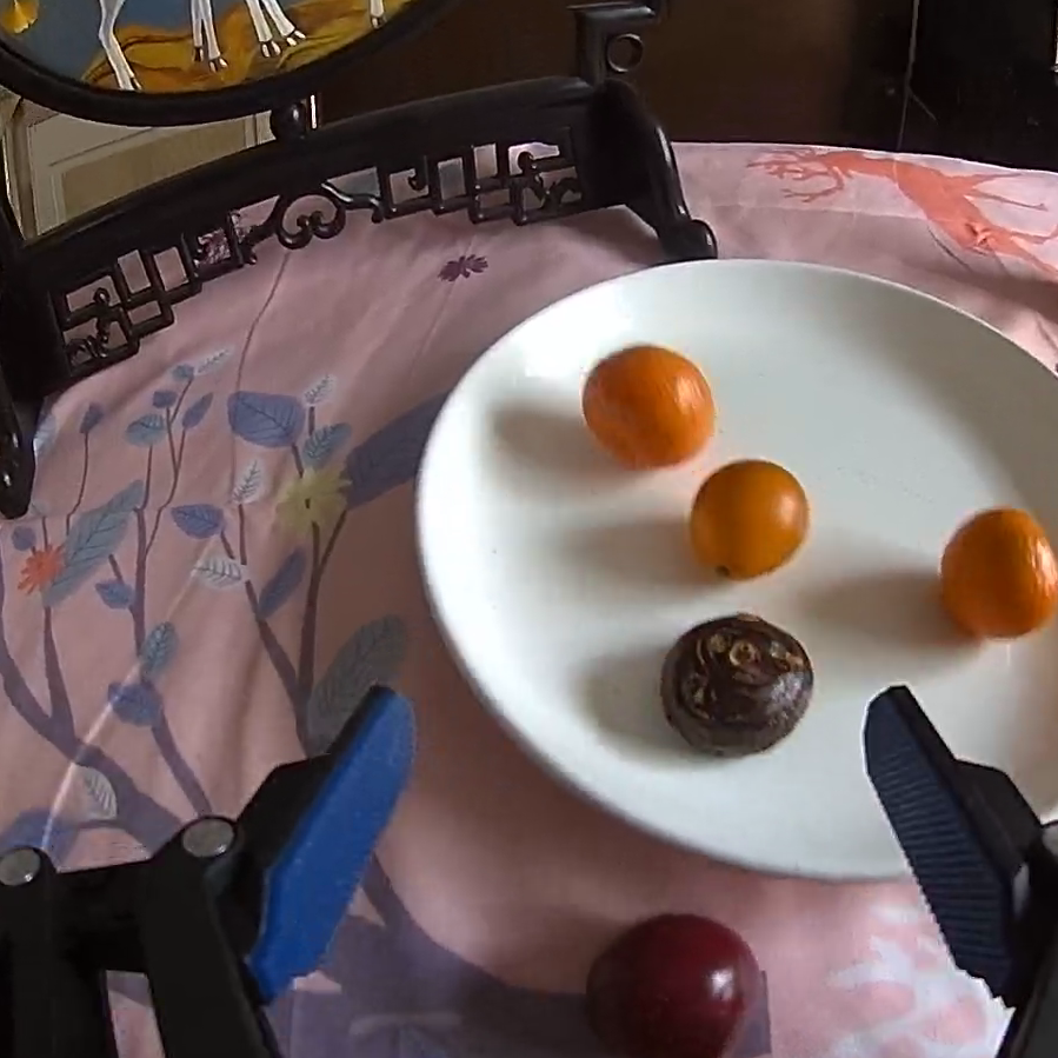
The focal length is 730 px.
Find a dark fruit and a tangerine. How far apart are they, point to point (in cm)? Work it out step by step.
Dark fruit: at (678, 984), depth ~ 12.6 cm
Tangerine: at (645, 394), depth ~ 23.8 cm
Gap in the image plane ~ 13.6 cm
Depth gap = 23.8 - 12.6 = 11.2 cm
Total distance = sqrt(gap in the image plane**2 + depth gap**2) = sqrt(13.6**2 + 11.2**2) = 17.6 cm
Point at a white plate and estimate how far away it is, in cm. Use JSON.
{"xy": [906, 416], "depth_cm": 28.6}
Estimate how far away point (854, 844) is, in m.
0.158
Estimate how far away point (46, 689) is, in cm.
19.6
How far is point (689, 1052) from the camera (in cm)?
12.3
